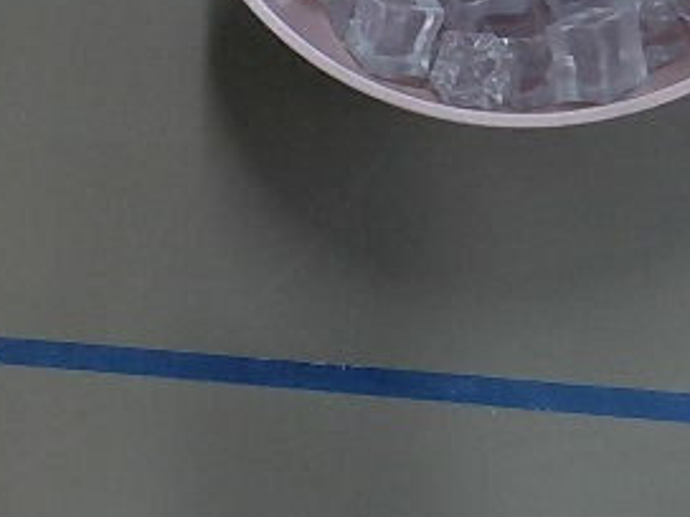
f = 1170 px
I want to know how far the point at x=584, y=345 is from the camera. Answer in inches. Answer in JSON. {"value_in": 15.8}
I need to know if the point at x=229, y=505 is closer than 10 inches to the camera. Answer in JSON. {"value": false}
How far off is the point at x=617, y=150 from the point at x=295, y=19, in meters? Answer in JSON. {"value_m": 0.125}
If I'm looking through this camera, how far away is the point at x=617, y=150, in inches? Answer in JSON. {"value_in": 15.9}
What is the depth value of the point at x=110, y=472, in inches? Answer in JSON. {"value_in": 16.4}
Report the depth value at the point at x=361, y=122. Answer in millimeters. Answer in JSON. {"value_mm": 413}
